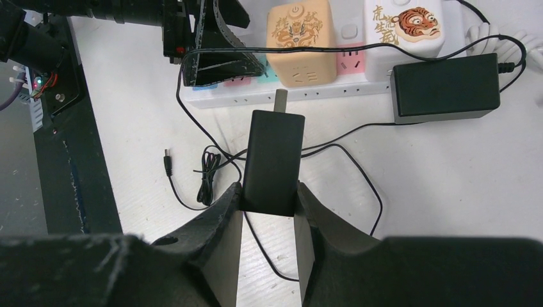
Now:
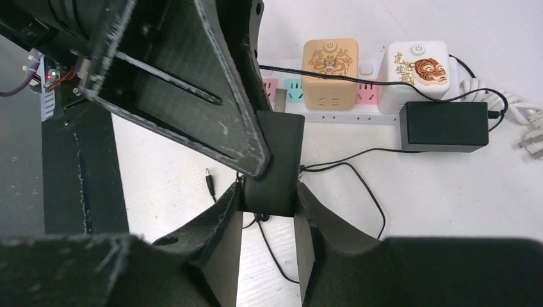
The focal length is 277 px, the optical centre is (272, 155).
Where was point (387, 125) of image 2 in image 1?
[380, 94]
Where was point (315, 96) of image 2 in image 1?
[288, 73]
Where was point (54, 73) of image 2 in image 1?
[39, 81]
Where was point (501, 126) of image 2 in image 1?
[521, 79]
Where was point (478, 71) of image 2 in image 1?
[491, 12]
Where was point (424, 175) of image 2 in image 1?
[427, 149]
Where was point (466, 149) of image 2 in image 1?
[473, 115]
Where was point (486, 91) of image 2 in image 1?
[499, 37]
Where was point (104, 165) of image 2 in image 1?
[94, 170]
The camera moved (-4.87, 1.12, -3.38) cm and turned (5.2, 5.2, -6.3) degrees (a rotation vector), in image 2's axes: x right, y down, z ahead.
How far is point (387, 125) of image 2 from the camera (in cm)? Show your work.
Same point in image 1: (380, 94)
Lens distortion: small
With the camera's turn undone = (380, 94) rotated by (-5.2, -5.2, 6.3) degrees = (355, 132)
Parallax in x = 355 - 387 = -32 px
Pixels from centre = 355 - 272 = 83 px
Depth = (focal length * move right - pixels from centre * move ahead) / parallax = (277 * (-4.87) - 83 * (-3.38)) / (-32) = (-1348.99 - (-280.54)) / (-32) = -1068.45 / (-32) = 33.4 cm
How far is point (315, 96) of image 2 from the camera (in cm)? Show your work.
Same point in image 1: (288, 73)
Lens distortion: small
With the camera's turn undone = (288, 73) rotated by (-5.2, -5.2, 6.3) degrees = (270, 101)
Parallax in x = 270 - 315 = -45 px
Pixels from centre = 270 - 272 = -2 px
Depth = (focal length * move right - pixels from centre * move ahead) / parallax = (277 * (-4.87) - (-2) * (-3.38)) / (-45) = (-1348.99 - 6.76) / (-45) = -1355.75 / (-45) = 30.1 cm
